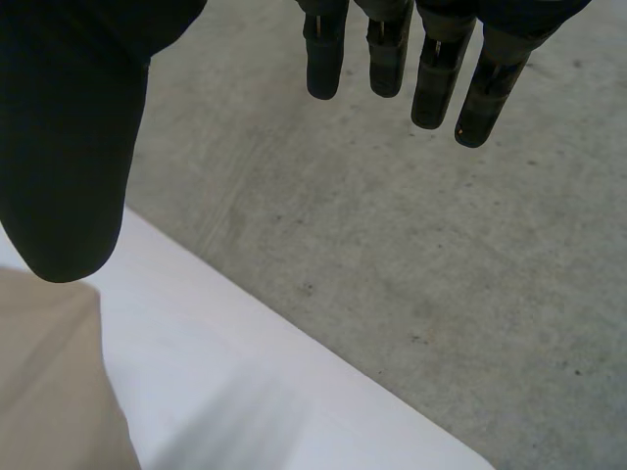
Between the surface at column 165, row 84 and the surface at column 198, row 348, which is further from where the shot was taken? -> The surface at column 165, row 84.
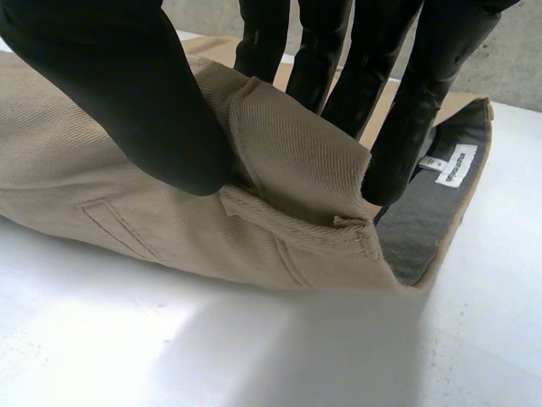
Between the surface at column 479, row 75 and the surface at column 504, row 306, which is further from where the shot was taken? -> The surface at column 479, row 75.
